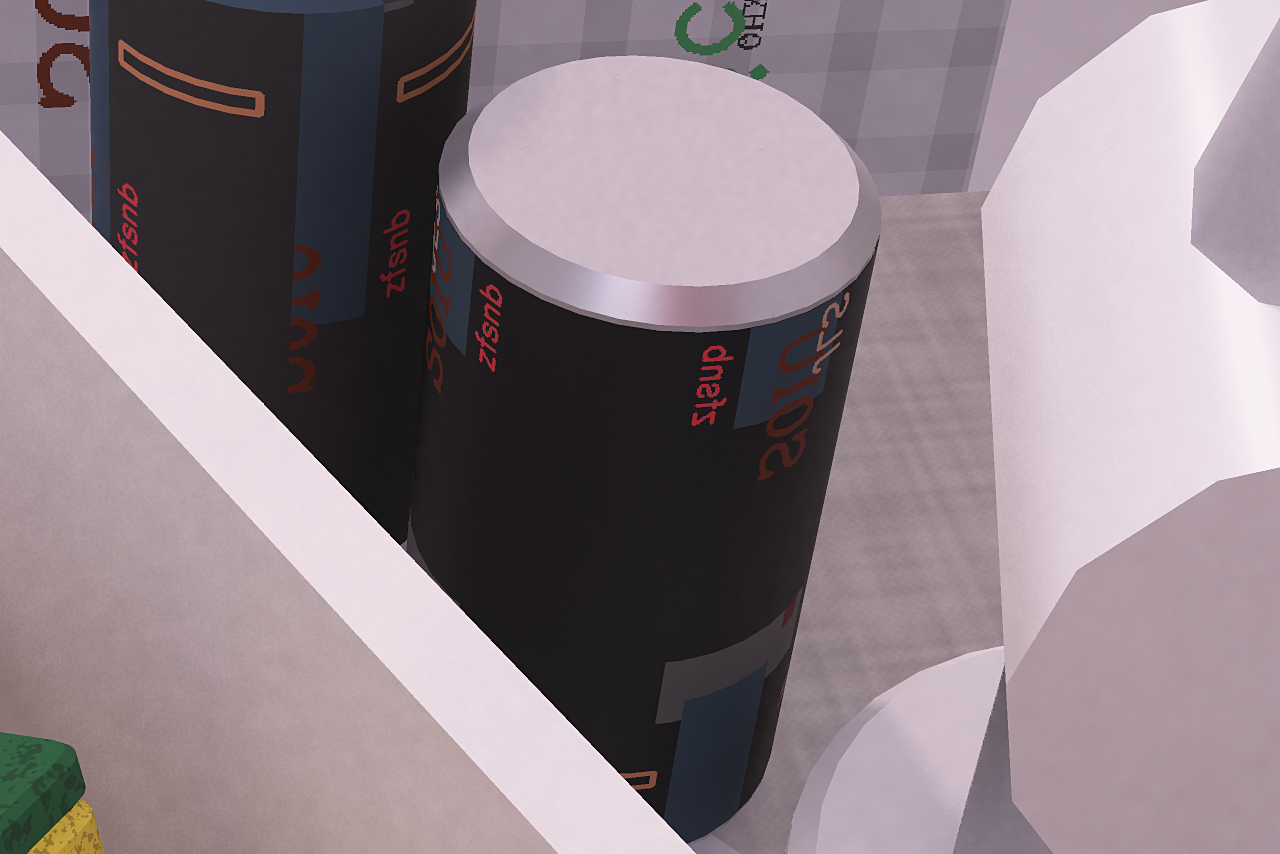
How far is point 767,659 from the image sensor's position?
0.45 metres

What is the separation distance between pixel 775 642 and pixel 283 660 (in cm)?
18.0

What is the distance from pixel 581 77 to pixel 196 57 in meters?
0.06

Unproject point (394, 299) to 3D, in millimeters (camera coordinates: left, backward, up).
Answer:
(41, -473, 21)

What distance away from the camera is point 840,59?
27.67 inches

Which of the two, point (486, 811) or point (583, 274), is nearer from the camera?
point (486, 811)

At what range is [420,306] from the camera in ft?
1.58

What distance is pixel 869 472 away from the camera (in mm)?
557

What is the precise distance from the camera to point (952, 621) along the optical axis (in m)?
0.53

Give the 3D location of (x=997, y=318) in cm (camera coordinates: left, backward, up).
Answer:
(-4.9, -38.8, 1.5)

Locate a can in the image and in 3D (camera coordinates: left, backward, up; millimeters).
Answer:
(641, 402), at (0, -401, 3)

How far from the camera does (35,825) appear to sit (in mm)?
280

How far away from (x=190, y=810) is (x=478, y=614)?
0.413 feet

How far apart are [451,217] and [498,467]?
0.04 metres

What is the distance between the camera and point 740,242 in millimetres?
403

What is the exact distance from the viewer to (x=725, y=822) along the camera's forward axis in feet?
1.56

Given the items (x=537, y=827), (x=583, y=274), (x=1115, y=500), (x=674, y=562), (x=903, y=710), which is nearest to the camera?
(x=537, y=827)
